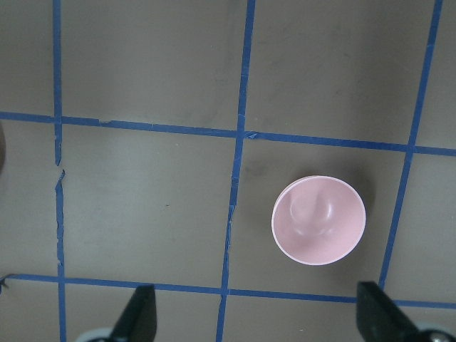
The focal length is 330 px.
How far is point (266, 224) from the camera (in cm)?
47.6
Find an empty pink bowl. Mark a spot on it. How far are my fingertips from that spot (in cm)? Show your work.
Where the fingertips would meet: pixel (254, 291), depth ≈ 16.0 cm
Empty pink bowl: pixel (318, 220), depth ≈ 46.8 cm
Forward = object depth - fingertip depth = 46.8 - 16.0 = 30.8 cm
Right of the fingertips ≈ 11.5 cm
Down from the fingertips ≈ 1.1 cm
Distance = √(forward² + right² + down²) = √(30.8² + 11.5² + 1.1²) = 32.9 cm
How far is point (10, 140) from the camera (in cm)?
44.3
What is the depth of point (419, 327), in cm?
51.5
